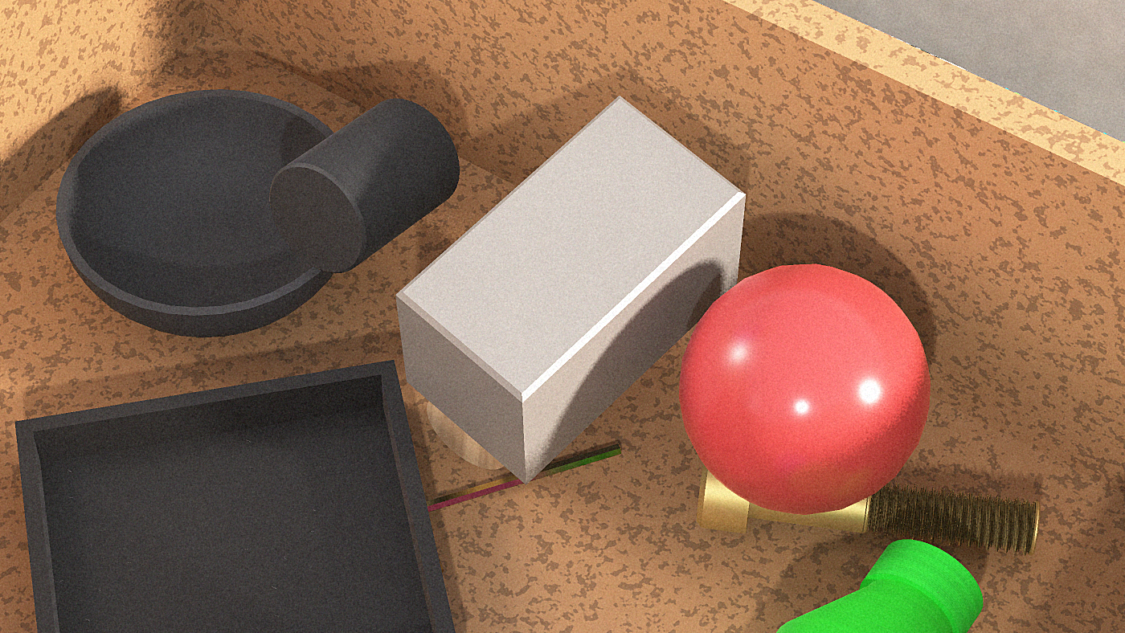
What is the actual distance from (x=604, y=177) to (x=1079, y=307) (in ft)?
0.43

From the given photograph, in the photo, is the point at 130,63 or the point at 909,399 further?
the point at 130,63

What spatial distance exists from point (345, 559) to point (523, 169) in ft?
0.49

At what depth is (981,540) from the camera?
726 millimetres

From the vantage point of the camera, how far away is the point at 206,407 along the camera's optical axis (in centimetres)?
74.6

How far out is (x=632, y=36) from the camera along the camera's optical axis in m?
0.74

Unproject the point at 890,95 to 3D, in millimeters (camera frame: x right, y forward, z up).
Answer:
(87, 698, 58)

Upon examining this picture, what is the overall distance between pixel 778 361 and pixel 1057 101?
1.045 feet

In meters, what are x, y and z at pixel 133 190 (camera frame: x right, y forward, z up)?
(-0.131, 0.807, 0.038)

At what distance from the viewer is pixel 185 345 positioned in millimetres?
784

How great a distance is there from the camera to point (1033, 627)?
0.72m

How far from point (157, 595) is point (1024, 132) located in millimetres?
264

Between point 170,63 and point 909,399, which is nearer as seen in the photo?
point 909,399

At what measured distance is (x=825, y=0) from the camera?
98.9 centimetres

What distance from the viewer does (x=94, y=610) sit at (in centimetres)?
71.8

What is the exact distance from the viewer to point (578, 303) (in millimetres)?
691

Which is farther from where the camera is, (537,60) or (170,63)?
(170,63)
